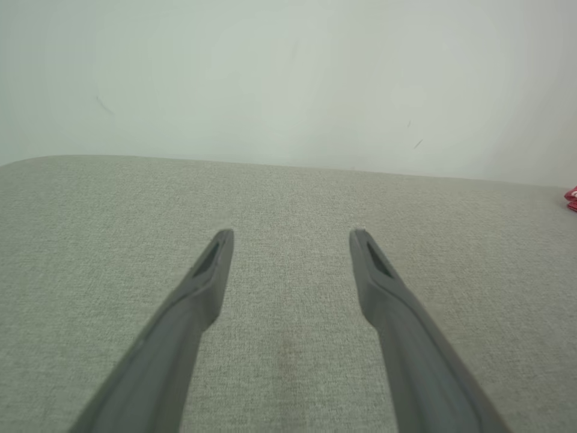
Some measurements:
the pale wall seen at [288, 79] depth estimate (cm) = 47.2
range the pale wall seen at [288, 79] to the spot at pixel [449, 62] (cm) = 27.3
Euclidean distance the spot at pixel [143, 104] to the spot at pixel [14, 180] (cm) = 23.5
